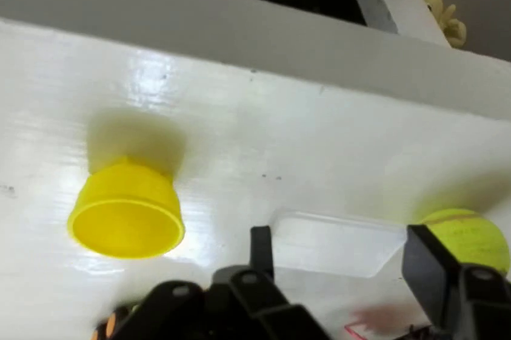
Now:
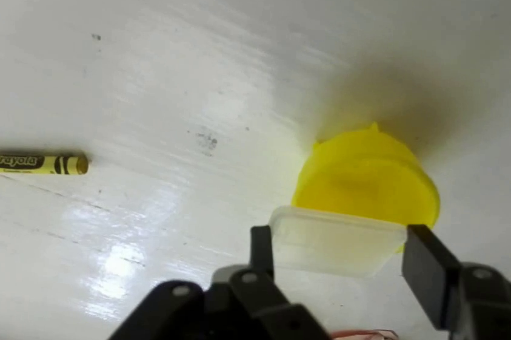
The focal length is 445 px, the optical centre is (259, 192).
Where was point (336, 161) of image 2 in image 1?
[85, 203]
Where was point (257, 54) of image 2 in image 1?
[3, 128]
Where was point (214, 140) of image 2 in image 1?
[11, 187]
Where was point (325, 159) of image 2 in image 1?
[82, 199]
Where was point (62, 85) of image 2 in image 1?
out of view
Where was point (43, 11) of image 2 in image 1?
out of view
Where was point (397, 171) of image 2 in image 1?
[133, 201]
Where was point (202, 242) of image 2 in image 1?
[52, 253]
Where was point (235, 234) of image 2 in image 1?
[74, 243]
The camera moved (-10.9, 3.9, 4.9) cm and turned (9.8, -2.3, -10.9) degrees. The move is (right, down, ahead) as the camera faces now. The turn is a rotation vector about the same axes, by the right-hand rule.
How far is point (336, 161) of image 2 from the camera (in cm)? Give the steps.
Match in image 1: (85, 203)
Lens distortion: small
Corrected for the turn = (85, 203) rotated by (-9.8, 2.3, 10.9) degrees = (97, 247)
Shift in x = 97 - 336 = -239 px
Pixels from centre = 97 - 259 = -162 px
Depth = (focal length × move right - pixels from centre × move ahead) / shift = (445 × (-10.9) - (-162) × 4.9) / (-239) = (-4850.5 - (-793.8)) / (-239) = -4056.7 / (-239) = 17.0 cm
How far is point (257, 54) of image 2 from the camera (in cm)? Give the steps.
Match in image 1: (3, 128)
Lens distortion: small
Corrected for the turn = (3, 128) rotated by (-9.8, 2.3, 10.9) degrees = (39, 161)
Shift in x = 39 - 257 = -218 px
Pixels from centre = 39 - 259 = -220 px
Depth = (focal length × move right - pixels from centre × move ahead) / shift = (445 × (-10.9) - (-220) × 4.9) / (-218) = (-4850.5 - (-1078)) / (-218) = -3772.5 / (-218) = 17.3 cm
